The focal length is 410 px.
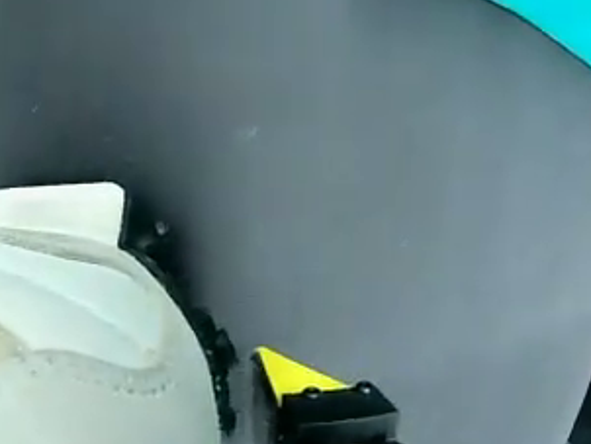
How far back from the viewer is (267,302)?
155 mm

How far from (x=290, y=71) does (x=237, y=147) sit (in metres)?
0.037

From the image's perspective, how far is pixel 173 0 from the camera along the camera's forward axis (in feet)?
0.424

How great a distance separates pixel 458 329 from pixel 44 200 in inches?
7.88

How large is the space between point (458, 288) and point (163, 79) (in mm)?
168

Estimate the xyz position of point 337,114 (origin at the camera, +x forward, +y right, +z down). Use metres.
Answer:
(0.160, 0.018, -0.042)

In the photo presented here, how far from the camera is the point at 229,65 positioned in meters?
0.140

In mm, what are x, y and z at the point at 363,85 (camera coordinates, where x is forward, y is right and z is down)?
(164, 30, -56)

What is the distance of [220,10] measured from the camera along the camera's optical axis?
5.38 inches

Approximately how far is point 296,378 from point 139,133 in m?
0.093

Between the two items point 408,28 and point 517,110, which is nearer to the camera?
point 408,28

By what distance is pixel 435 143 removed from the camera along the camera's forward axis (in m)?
0.183

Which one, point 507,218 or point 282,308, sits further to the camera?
point 507,218

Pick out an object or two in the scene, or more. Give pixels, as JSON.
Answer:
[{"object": "heel wall", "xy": [110, 366]}]

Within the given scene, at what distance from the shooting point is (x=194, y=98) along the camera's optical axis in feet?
0.447

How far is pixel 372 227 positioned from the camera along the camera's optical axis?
0.563 ft

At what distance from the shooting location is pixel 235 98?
14.2 cm

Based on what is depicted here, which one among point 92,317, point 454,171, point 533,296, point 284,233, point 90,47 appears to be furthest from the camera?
point 533,296
